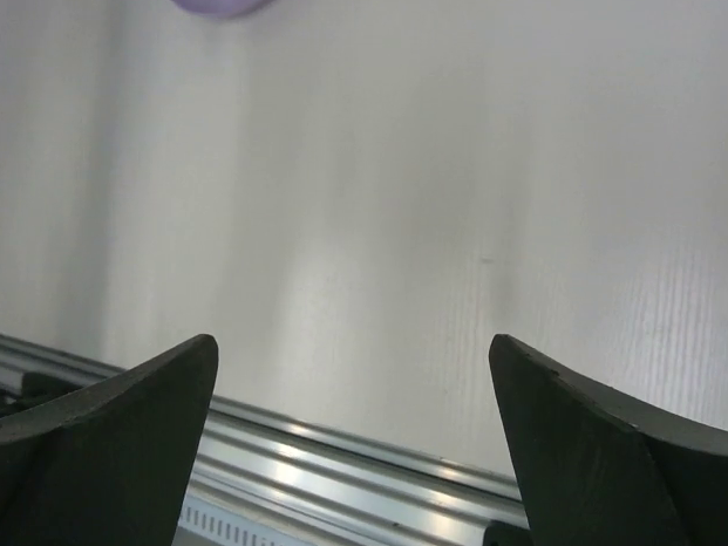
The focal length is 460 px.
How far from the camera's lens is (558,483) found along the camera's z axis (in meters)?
0.10

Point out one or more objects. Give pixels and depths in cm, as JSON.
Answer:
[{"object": "rail", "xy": [340, 449], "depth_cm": 43.1}]

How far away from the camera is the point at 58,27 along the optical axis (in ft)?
1.97

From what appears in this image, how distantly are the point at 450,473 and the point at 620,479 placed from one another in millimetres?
344

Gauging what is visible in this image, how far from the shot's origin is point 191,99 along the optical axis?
504 mm

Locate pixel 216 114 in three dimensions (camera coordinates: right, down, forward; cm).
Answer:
(-15.8, -17.0, 49.0)

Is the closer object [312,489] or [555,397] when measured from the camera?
[555,397]

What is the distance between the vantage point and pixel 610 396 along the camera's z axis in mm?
92

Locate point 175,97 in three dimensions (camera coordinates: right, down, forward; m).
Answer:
(-0.212, -0.197, 0.514)

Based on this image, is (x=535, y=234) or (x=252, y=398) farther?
(x=252, y=398)

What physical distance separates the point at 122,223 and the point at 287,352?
10.72 inches

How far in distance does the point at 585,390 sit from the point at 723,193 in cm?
30.5

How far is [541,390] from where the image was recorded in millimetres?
108

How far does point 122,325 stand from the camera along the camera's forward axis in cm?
54.8

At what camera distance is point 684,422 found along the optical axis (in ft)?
0.26

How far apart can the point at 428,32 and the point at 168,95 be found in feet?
1.00

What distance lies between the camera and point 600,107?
0.34m
